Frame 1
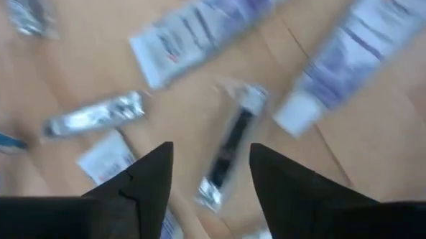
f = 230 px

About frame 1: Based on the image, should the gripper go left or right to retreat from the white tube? left
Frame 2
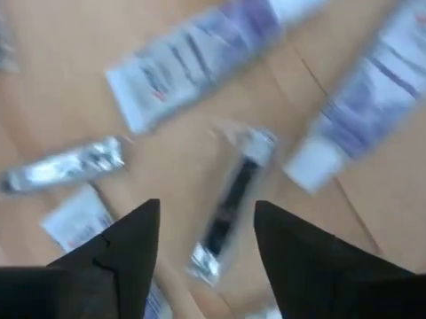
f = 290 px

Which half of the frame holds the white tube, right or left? right
